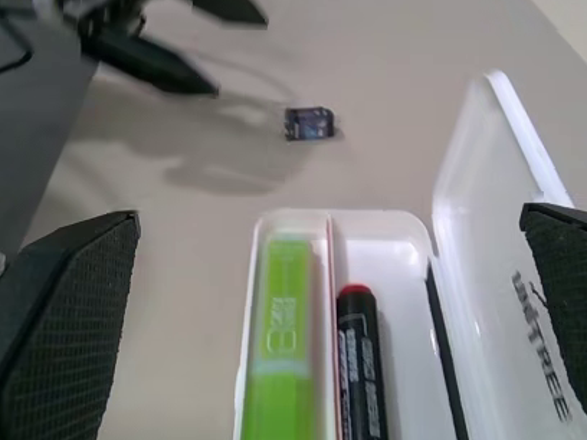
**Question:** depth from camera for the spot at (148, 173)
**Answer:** 32.9 centimetres.

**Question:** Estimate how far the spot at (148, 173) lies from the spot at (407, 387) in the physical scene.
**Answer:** 18.8 centimetres.

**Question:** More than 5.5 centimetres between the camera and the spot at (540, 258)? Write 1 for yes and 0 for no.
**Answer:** 1

